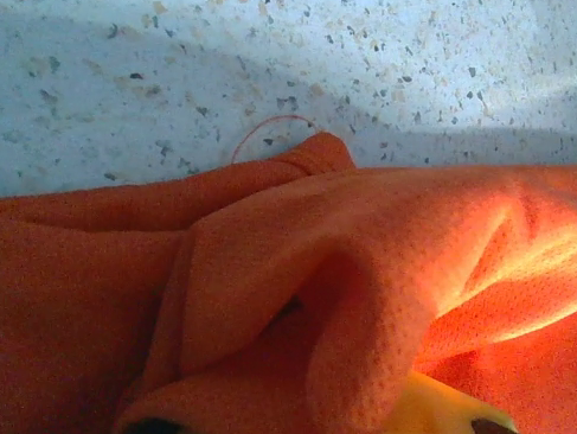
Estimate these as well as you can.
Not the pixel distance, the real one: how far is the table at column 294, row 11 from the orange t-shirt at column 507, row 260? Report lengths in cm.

7.6 centimetres

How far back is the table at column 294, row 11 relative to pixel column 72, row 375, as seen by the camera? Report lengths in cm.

3.4 centimetres

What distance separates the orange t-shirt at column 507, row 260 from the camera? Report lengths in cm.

9.9 centimetres

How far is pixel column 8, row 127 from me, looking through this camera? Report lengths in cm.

7.3 centimetres

